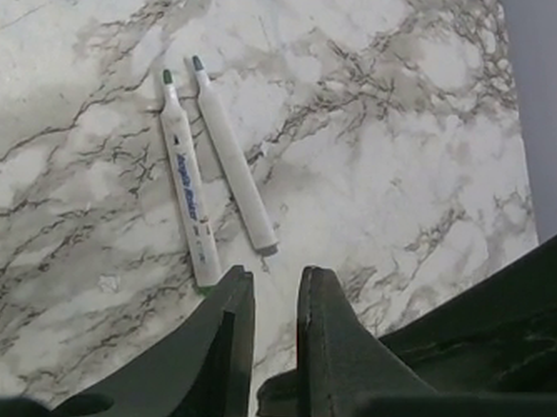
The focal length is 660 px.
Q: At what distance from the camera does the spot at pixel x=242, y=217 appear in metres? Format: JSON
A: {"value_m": 0.353}
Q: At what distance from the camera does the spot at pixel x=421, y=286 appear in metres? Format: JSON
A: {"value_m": 0.492}
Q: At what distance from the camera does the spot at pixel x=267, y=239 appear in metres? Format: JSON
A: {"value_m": 0.354}
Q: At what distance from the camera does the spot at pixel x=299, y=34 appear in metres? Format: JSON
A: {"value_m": 0.395}
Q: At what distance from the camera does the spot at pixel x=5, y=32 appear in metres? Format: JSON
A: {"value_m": 0.261}
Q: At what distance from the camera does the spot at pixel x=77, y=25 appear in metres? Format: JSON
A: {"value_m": 0.285}
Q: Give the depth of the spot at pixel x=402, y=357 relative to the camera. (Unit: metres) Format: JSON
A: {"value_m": 0.158}
